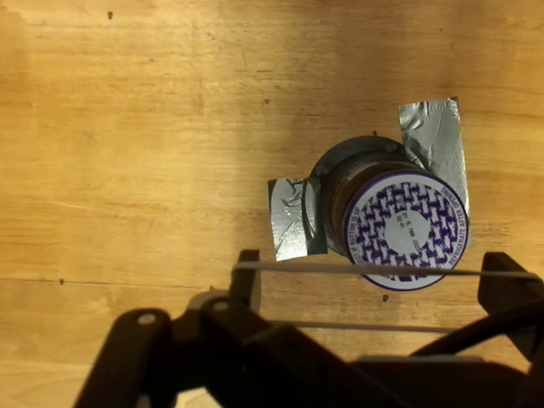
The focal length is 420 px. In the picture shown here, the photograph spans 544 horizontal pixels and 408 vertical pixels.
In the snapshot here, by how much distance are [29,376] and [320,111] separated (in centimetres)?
35.8

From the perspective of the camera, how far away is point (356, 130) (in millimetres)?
338

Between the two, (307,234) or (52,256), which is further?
(52,256)

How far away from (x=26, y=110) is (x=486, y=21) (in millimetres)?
380

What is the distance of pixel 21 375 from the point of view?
39.7 cm

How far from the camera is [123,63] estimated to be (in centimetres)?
34.6

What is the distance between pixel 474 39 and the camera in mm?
320

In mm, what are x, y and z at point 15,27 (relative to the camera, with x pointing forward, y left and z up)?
(349, 207, 143)

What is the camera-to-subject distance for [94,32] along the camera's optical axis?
13.54 inches

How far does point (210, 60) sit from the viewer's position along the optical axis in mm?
339

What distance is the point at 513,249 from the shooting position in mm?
342

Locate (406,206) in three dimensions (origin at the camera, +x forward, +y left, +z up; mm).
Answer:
(206, -68, -1)

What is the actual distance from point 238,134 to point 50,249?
0.645ft

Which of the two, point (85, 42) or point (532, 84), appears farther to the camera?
point (85, 42)

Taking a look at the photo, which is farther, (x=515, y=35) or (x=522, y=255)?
(x=522, y=255)

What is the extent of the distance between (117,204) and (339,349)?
235mm

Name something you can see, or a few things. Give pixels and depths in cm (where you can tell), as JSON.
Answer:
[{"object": "cup", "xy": [408, 226], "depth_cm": 20.7}, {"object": "rubber band", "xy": [303, 268]}]

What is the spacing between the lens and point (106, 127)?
1.167 ft
